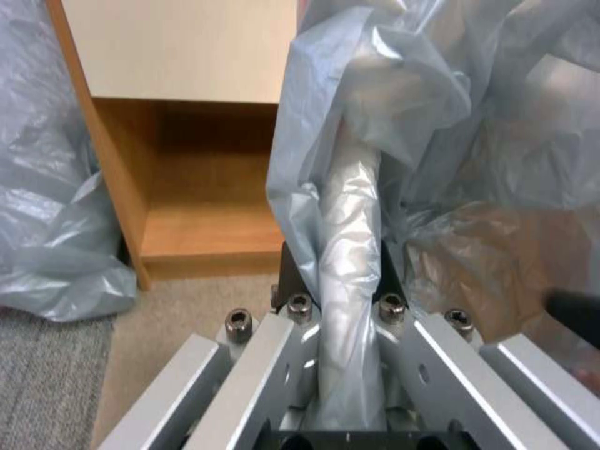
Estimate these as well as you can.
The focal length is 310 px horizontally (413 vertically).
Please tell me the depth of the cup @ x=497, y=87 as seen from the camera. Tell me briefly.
I can't tell, because I don't see any cup.
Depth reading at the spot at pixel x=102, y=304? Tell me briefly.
It's roughly 43.8 cm from the lens.
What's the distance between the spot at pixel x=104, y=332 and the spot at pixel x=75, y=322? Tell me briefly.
It comes to 4.6 cm.
